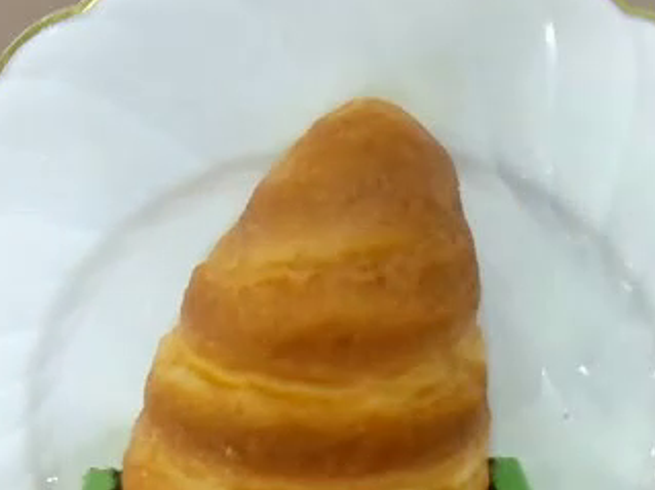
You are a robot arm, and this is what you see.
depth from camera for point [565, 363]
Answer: 14.2 centimeters from the camera.
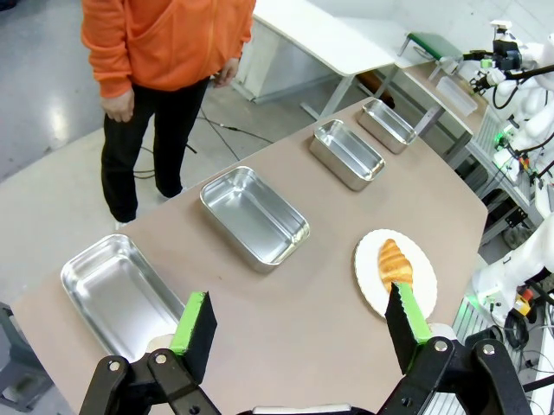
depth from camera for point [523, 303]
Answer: 83.3 centimeters from the camera.
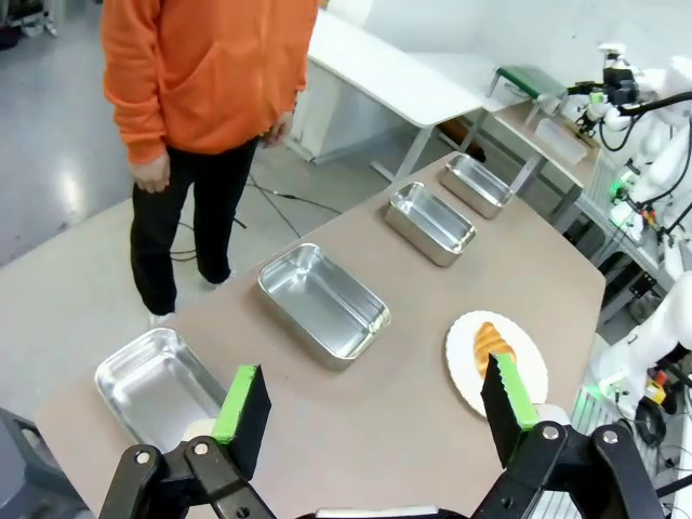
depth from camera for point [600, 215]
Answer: 145.3 centimeters from the camera.
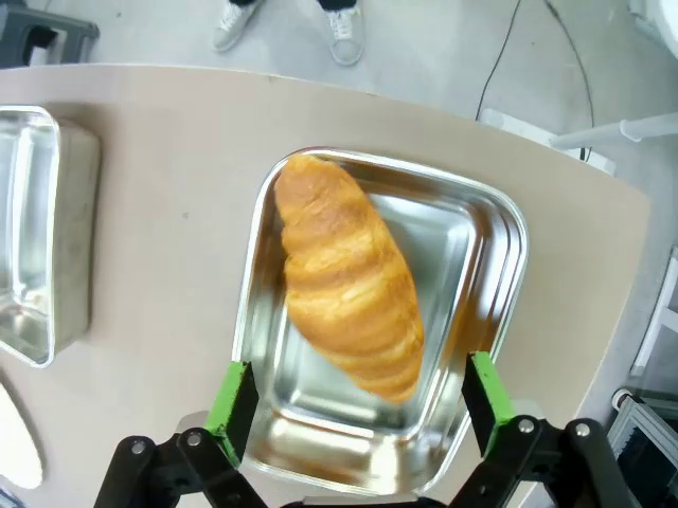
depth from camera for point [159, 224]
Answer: 23.3 centimeters from the camera.
